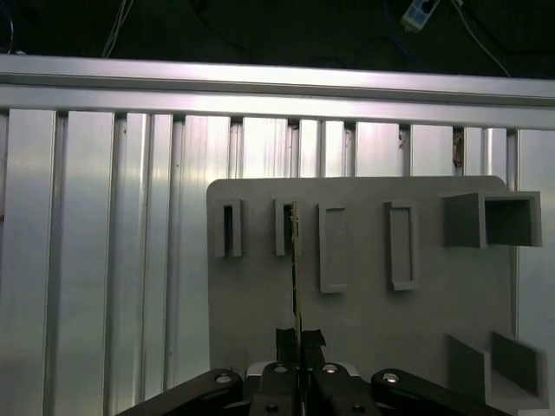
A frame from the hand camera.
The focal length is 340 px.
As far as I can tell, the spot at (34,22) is 1.073 m from the camera.
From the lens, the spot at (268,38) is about 1.089 m away.
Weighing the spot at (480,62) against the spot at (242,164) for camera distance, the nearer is the spot at (242,164).
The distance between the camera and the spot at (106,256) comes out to 0.231 m.
